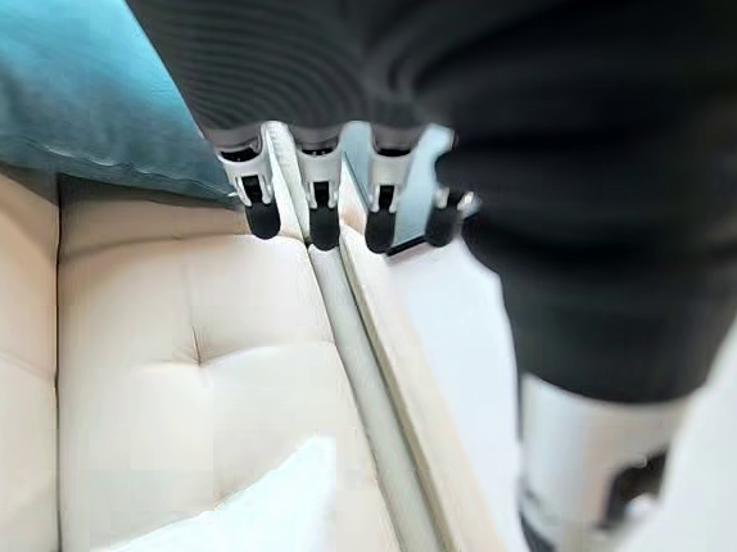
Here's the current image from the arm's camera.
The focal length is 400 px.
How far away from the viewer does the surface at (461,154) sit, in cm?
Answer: 6.4cm.
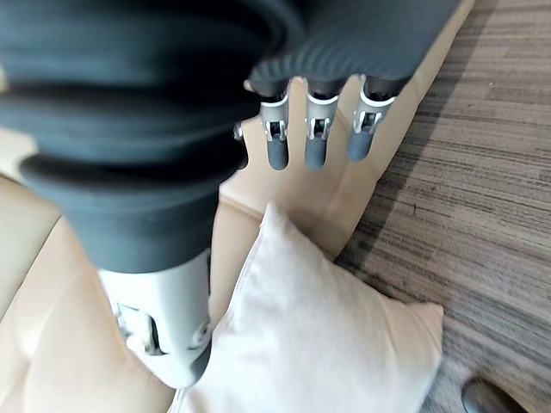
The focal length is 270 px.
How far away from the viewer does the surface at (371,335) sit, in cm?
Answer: 34.2cm.
